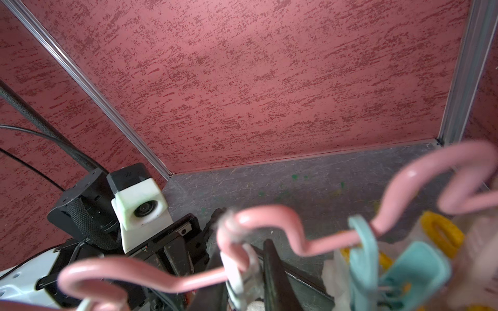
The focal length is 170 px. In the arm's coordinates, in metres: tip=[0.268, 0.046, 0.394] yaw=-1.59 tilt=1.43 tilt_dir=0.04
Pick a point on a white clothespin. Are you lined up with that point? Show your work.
White clothespin: at (236, 273)
Spot straight below the gripper: (247, 251)
Offset right in the image ≈ 0.004 m
Offset up in the image ≈ -0.018 m
Image right, in the arm's axes = (cos(yaw), sin(yaw)) = (cos(-1.59), sin(-1.59)) = (-0.019, -1.000)
Image up, in the arm's axes = (-sin(yaw), cos(yaw)) = (1.000, -0.019)
Move = offset right × image right + offset up × image up = 0.004 × (-0.019, -1.000) + (-0.018) × (1.000, -0.019) = (-0.018, -0.004) m
New position = tip + move = (0.268, 0.046) + (-0.018, -0.004) = (0.250, 0.042) m
Length of the move = √((-0.018)² + (-0.004)²) = 0.018 m
Lined up (within 0.02 m)? 0.018 < 0.02, so yes
